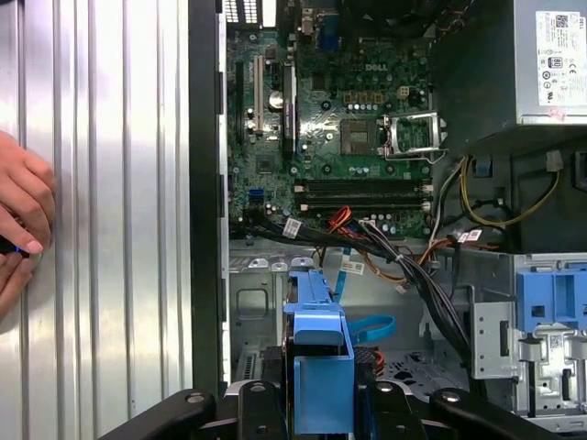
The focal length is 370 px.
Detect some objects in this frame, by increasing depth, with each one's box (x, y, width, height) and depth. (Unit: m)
blue plastic drive bracket: [284, 270, 71, 164], 0.125 m
blue plastic drive bracket: [516, 270, 71, 64], 0.281 m
grey power supply unit: [433, 0, 154, 154], 0.297 m
black cable bundle: [232, 214, 255, 184], 0.328 m
green motherboard: [227, 31, 205, 208], 0.423 m

